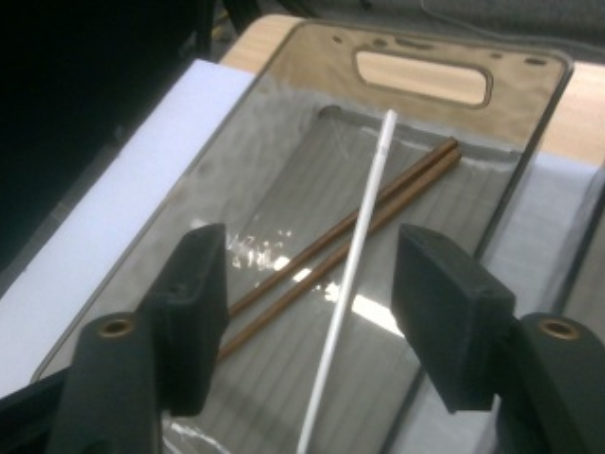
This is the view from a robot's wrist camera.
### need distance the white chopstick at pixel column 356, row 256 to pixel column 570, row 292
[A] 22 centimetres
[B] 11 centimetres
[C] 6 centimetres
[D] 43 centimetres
[B] 11 centimetres

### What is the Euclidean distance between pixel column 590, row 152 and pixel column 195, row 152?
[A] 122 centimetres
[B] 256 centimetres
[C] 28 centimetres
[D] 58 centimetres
[C] 28 centimetres

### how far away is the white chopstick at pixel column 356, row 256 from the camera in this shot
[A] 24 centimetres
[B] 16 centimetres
[A] 24 centimetres

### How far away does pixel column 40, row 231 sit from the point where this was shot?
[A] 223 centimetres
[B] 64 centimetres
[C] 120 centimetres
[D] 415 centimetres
[C] 120 centimetres

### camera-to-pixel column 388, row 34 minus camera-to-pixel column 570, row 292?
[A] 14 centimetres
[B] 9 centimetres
[B] 9 centimetres

